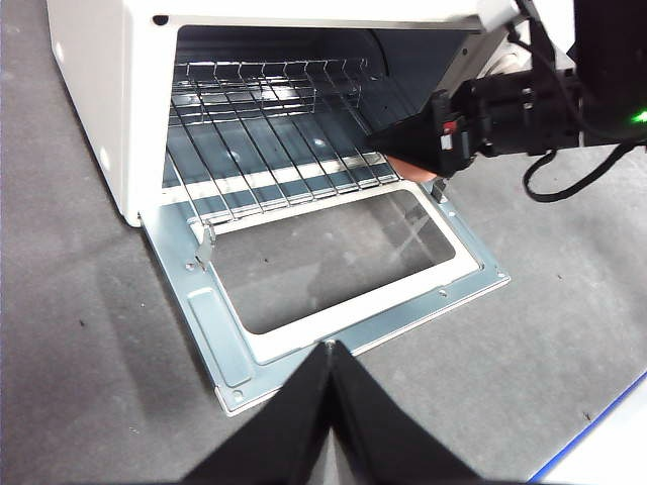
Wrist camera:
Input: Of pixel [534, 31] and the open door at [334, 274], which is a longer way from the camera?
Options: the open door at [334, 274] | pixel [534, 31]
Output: the open door at [334, 274]
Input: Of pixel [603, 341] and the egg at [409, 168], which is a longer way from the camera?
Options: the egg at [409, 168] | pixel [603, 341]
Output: pixel [603, 341]
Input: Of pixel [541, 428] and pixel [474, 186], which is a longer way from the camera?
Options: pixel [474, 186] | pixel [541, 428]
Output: pixel [474, 186]
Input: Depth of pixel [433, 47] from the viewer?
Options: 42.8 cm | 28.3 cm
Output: 42.8 cm
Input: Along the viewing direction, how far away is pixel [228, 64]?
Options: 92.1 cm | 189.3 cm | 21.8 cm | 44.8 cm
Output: 44.8 cm
